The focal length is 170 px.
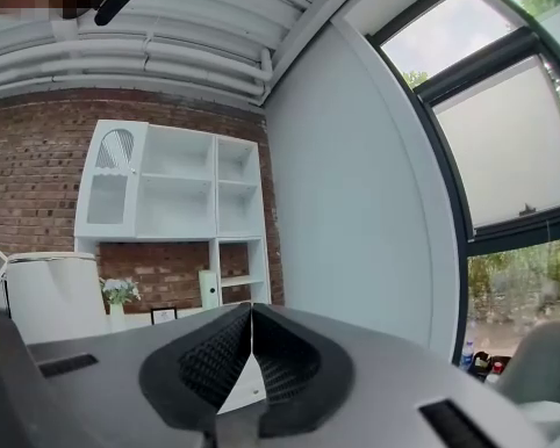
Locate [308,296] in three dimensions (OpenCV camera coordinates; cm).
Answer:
(21.1, 51.7, 121.6)

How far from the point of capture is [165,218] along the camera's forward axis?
3.138 feet

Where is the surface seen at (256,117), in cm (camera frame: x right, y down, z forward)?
(-21.9, -109.6, 162.9)

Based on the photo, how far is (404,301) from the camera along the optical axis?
2.398 ft

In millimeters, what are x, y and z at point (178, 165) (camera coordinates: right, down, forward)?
(-687, -407, 1040)

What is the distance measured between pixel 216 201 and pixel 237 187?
0.662ft

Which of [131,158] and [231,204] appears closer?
[131,158]

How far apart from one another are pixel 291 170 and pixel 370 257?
871mm

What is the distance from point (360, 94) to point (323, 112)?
0.956ft

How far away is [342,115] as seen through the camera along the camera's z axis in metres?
1.001

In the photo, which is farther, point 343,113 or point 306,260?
point 306,260

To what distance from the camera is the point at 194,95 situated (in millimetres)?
1273

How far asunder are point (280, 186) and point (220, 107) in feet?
3.156

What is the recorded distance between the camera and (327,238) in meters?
1.118

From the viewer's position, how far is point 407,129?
0.666 m

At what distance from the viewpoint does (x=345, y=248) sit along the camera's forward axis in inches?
39.83

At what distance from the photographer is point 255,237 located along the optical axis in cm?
102.1

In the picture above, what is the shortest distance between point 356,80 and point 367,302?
1.298 metres

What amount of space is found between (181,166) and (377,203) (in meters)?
1.221

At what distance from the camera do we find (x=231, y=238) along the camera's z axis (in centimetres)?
93.7
